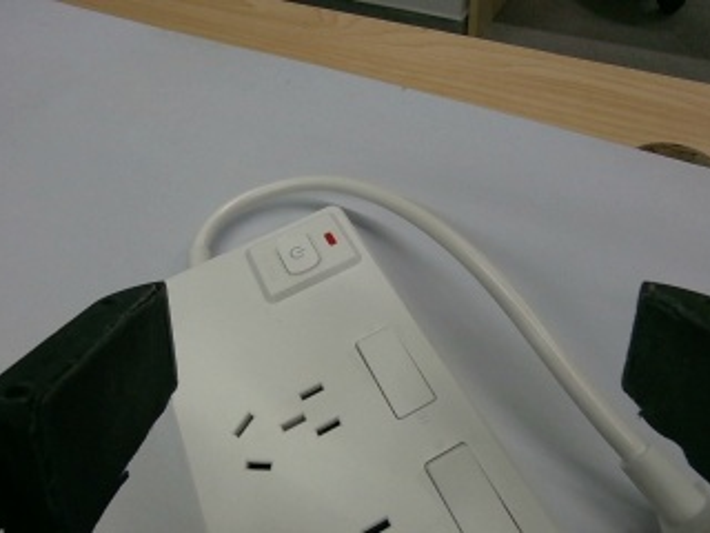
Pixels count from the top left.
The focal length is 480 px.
Q: Tell me the distance from the viewpoint to the white plastic power strip at 351,378. (in millimetres) Leave out the unit.
A: 154
Q: How far off is the square push button at 300,260 from whoever took this picture, in millimetres? Leave out the unit.
A: 181
Q: Depth order question: does the spot at 651,141 come after the spot at 234,396 going away from the camera?
A: Yes
Q: Estimate depth: the spot at 41,374. (in millimetres) Leave out the unit.
A: 62
